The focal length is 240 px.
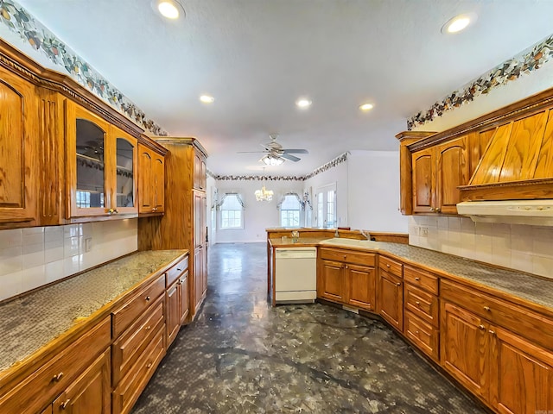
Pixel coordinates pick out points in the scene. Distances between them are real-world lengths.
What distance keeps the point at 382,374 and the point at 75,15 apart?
350 cm

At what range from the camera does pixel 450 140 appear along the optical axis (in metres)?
2.36

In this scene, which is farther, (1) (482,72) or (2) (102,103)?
(1) (482,72)

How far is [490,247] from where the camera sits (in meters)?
2.20

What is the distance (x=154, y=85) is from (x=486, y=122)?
3.08 meters

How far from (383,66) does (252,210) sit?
7727 millimetres

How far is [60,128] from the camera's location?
136 cm

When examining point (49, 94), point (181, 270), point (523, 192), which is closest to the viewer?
point (49, 94)

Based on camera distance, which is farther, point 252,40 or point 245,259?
point 245,259

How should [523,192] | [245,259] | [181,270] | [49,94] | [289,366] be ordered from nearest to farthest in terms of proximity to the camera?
[49,94] → [523,192] → [289,366] → [181,270] → [245,259]

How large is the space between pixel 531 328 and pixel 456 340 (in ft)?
1.99

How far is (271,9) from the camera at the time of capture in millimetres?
1496

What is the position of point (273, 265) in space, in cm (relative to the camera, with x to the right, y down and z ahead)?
(-4, 84, 345)

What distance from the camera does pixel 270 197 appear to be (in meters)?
7.58

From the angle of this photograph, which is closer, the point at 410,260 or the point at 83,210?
the point at 83,210

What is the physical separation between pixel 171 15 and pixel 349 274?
10.5ft

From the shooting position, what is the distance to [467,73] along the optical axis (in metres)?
2.27

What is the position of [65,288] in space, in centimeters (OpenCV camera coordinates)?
(-146, 56, 164)

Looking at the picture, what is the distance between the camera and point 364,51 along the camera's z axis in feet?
6.22

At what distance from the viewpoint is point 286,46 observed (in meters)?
1.82

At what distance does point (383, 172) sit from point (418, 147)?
8.91 feet

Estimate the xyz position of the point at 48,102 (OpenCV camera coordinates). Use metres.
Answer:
(-1.26, -0.58, 1.32)

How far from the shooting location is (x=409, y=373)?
206 cm
